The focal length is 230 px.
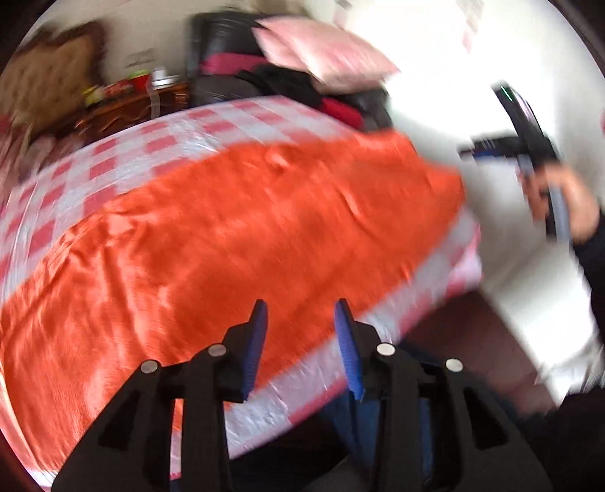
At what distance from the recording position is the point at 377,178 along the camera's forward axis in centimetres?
28.7

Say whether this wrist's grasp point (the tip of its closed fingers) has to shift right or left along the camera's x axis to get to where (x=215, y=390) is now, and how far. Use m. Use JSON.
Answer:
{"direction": "left", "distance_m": 0.025}

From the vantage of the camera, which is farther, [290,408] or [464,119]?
[464,119]

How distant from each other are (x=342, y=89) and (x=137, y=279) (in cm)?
112.0

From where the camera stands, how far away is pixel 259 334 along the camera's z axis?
95 millimetres

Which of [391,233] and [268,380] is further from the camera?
[391,233]

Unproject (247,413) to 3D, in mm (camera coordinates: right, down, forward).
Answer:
(-35, 105, 120)

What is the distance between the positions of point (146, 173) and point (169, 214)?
0.414 ft

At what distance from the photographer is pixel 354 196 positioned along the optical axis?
24.8 cm

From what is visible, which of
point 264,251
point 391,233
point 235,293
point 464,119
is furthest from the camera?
point 464,119

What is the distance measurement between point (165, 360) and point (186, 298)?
5.0cm

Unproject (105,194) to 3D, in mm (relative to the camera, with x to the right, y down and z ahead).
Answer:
(-264, -74, 225)

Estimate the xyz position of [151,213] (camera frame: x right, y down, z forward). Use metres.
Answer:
(-0.147, -0.035, 0.193)

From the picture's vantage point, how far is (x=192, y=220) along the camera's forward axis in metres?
0.204

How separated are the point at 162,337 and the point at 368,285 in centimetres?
16.7

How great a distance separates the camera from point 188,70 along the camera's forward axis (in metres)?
0.857

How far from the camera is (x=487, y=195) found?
829 mm

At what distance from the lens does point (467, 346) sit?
32.84 inches

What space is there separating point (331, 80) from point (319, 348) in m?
1.042

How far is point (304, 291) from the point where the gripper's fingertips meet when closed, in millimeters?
49

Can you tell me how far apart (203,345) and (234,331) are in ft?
0.232

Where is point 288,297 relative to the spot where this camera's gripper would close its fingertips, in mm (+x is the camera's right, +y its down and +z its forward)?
(-9, 1, 43)

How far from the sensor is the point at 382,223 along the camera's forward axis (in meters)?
0.235

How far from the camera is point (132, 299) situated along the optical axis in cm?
14.7

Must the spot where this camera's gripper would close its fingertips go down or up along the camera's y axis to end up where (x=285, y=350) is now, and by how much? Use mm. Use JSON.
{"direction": "down", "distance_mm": 34}

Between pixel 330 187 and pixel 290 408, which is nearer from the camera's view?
pixel 290 408

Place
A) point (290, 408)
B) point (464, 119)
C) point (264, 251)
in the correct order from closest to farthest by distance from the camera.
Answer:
point (290, 408), point (264, 251), point (464, 119)
